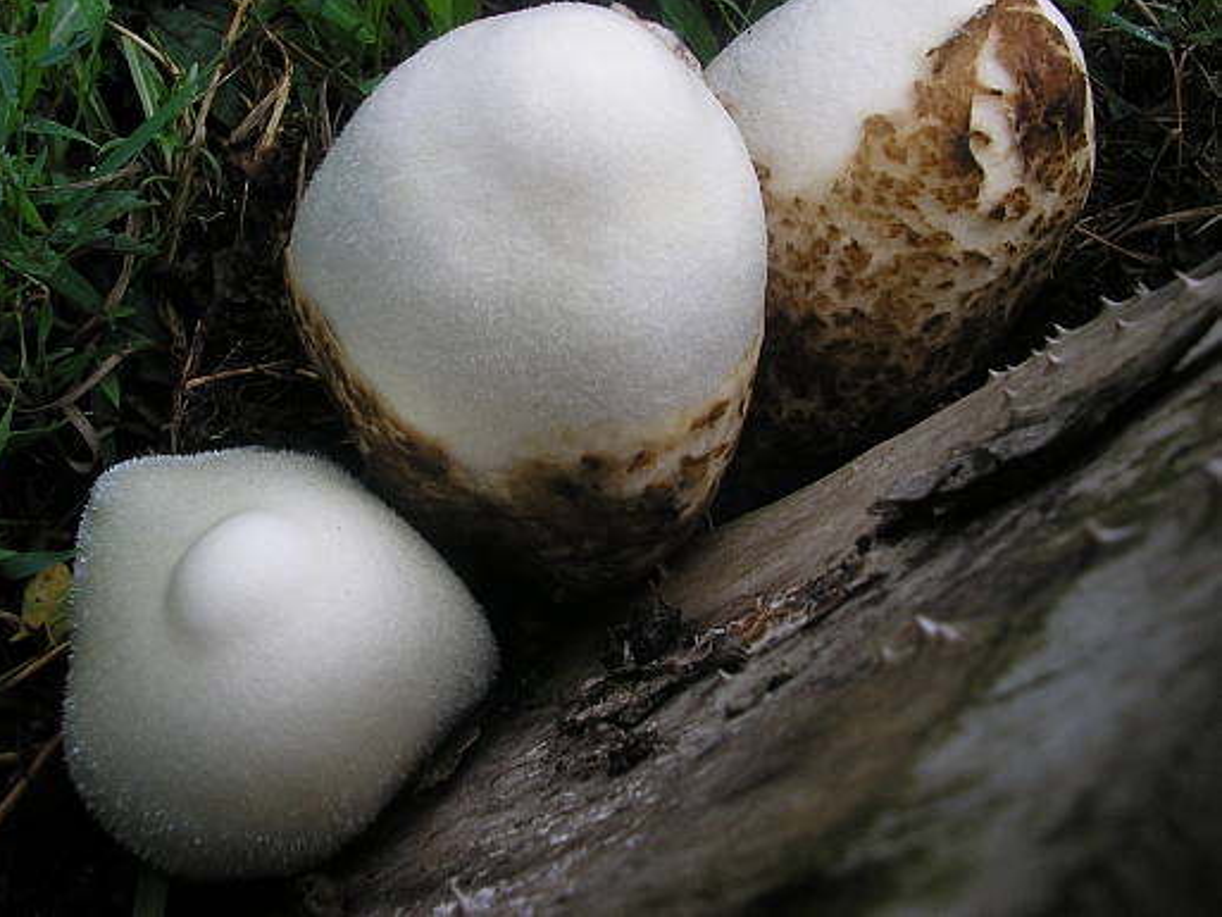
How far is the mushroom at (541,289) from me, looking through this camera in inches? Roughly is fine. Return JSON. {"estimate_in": 10}
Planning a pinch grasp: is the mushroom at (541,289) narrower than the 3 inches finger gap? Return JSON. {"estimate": true}
